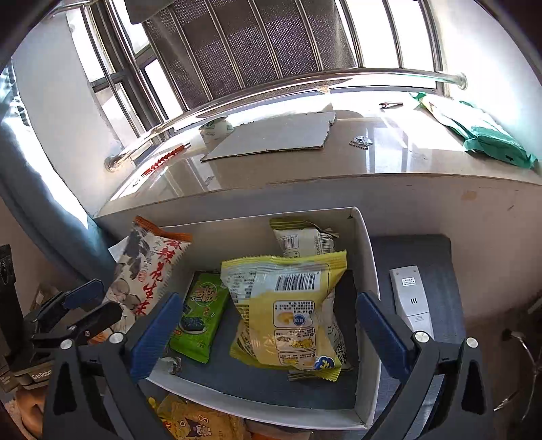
Q1. Which lies at the greater depth: the spot at pixel column 249, row 390 or the spot at pixel column 197, row 360?
A1. The spot at pixel column 197, row 360.

Q2. Which lies at the greater depth: the spot at pixel column 261, row 141 or the spot at pixel column 409, row 278?
A2. The spot at pixel column 261, row 141.

Q3. Which lies at the greater depth: the spot at pixel column 273, row 406 or the spot at pixel column 322, row 88?
A3. The spot at pixel column 322, row 88.

